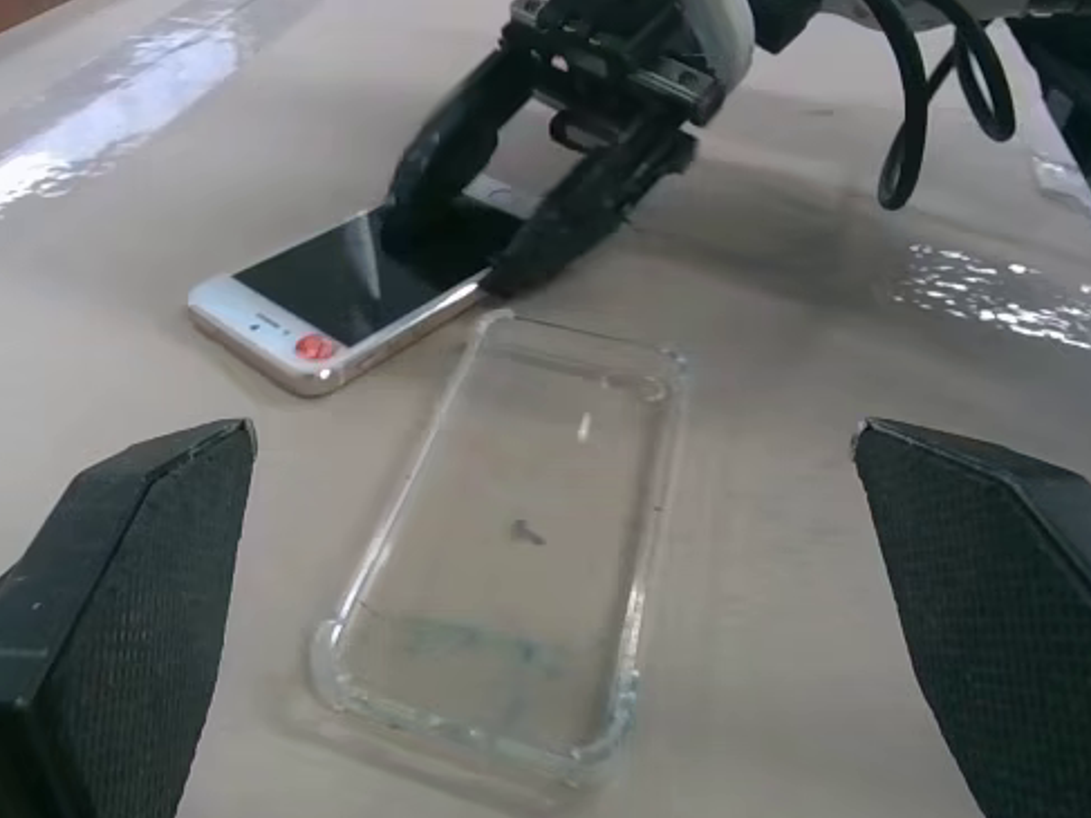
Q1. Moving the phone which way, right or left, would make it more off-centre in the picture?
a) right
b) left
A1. b

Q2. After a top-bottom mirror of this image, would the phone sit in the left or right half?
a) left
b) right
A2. a

